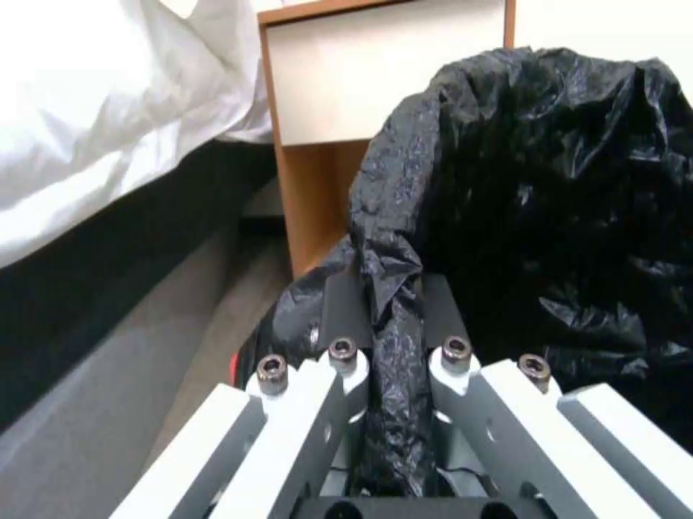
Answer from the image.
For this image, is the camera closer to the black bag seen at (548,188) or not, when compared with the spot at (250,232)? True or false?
True
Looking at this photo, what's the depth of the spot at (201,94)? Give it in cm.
45.5 centimetres
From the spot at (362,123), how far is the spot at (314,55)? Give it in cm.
11.0 centimetres
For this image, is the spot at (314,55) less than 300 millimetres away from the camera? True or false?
False
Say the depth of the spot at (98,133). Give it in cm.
33.1 centimetres
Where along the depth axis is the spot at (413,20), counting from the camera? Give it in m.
0.510 metres
